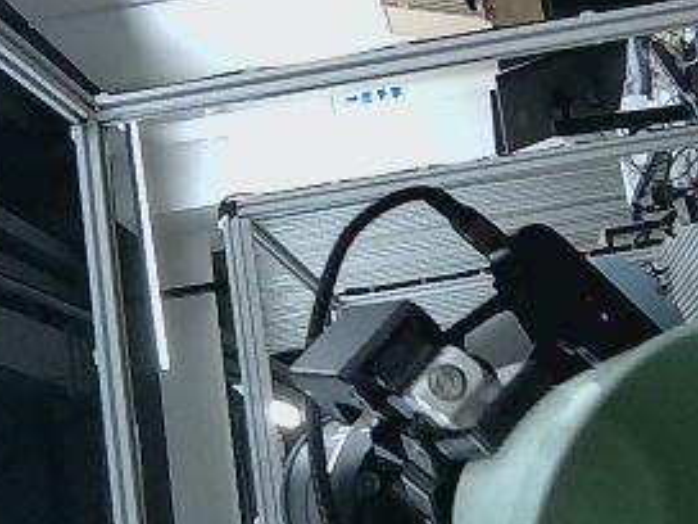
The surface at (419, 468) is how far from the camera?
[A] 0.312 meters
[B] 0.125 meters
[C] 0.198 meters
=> A
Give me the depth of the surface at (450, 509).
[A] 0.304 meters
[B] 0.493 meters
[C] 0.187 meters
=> A
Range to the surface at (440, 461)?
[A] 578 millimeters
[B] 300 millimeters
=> B
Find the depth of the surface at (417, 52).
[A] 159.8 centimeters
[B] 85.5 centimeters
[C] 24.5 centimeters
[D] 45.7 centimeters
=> A
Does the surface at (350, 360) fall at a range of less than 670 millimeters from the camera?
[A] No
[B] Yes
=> B
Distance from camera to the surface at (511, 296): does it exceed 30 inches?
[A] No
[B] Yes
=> A
